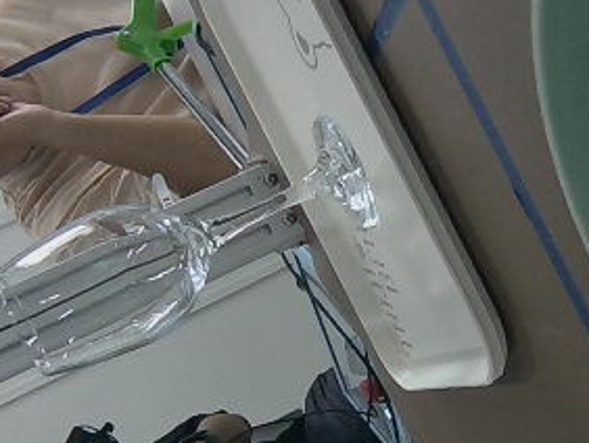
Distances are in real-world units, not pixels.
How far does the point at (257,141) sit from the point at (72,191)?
Estimated: 0.765 m.
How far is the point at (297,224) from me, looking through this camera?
The depth is 0.741 m.
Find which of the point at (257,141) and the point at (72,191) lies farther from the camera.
The more distant is the point at (72,191).
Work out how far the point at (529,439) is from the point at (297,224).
About 0.307 m, straight-line.
